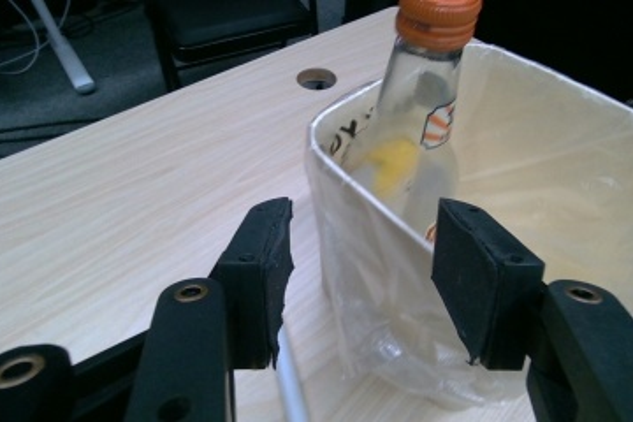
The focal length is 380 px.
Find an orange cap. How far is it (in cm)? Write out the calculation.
Pixel: (438, 20)
Edge pixels: (396, 26), (475, 26)
Apparent size = 475 - 396 = 79 px
Actual size ~ 2.9 cm
Depth = focal length * actual size / apparent size = 380 * 2.9 / 79 = 13.9 cm
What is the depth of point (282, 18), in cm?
103.1
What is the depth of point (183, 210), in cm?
33.7
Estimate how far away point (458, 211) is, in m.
0.096
